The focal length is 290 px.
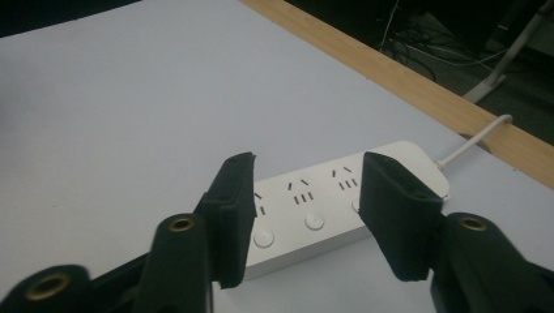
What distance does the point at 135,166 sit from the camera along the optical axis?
0.287m

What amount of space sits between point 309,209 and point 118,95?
28.0cm

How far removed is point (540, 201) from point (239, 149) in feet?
1.014

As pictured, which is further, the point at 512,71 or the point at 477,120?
the point at 512,71

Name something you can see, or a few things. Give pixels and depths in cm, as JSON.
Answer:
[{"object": "power strip", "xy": [340, 201], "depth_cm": 23.5}]

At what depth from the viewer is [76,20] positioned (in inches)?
18.08

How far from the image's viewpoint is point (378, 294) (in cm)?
22.3

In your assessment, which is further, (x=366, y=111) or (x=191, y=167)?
(x=366, y=111)

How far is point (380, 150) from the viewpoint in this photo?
271mm

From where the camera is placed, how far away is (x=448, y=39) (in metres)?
1.883

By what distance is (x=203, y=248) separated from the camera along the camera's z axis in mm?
59

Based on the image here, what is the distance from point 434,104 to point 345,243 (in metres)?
0.257

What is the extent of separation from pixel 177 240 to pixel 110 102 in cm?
34.4

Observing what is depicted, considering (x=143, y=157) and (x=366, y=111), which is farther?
(x=366, y=111)

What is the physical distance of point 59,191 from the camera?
26.5 cm

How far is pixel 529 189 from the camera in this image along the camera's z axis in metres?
0.290

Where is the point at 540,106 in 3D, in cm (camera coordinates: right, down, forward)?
(141.3, -26.8, 151.3)

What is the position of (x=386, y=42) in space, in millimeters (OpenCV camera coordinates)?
(705, -735, 1822)
